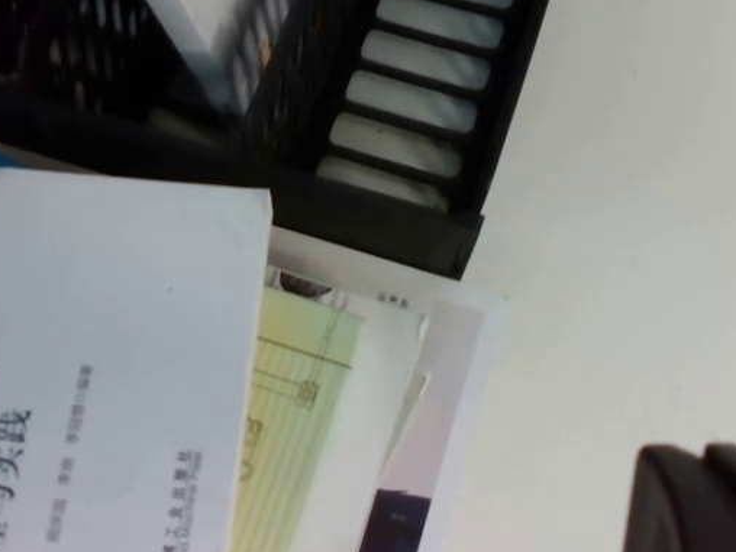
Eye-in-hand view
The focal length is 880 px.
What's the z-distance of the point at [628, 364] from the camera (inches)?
14.7 inches
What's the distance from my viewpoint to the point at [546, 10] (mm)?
399 millimeters
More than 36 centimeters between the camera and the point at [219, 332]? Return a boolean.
False
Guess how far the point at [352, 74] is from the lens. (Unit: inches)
16.4 inches
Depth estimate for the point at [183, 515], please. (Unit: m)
0.227 meters
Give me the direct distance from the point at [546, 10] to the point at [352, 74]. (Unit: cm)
9.2 centimeters
